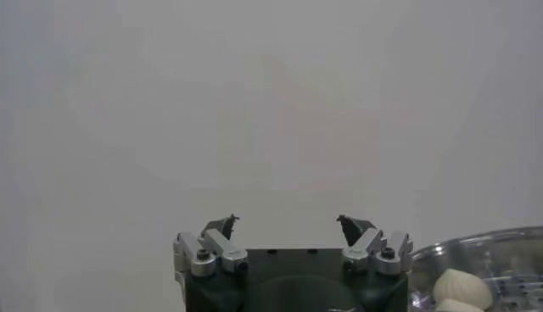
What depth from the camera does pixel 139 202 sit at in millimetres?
626

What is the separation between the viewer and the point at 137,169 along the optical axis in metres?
0.626

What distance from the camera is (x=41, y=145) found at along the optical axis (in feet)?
2.010

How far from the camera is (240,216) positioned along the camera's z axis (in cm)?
63.3

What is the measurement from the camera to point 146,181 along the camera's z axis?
0.627 metres

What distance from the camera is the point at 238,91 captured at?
634mm

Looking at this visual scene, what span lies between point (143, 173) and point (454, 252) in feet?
2.083

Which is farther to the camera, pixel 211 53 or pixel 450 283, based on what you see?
pixel 211 53

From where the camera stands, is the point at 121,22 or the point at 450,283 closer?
the point at 450,283

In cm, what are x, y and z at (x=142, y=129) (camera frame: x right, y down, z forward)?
(-29.2, -6.3, 62.5)

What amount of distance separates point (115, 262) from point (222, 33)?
567mm

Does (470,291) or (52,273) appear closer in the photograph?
(470,291)

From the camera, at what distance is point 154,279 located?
2.041 ft

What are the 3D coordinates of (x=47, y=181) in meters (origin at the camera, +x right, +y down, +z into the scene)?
(-0.501, 0.055, 0.615)

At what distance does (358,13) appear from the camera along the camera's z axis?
64.2cm

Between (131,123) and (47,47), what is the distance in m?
0.236

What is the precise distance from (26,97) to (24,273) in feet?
1.269

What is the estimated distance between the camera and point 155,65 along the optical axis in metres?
0.620

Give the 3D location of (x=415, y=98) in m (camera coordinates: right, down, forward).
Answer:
(0.336, -0.138, 0.656)

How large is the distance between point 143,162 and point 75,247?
24.2cm

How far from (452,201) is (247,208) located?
0.492 metres
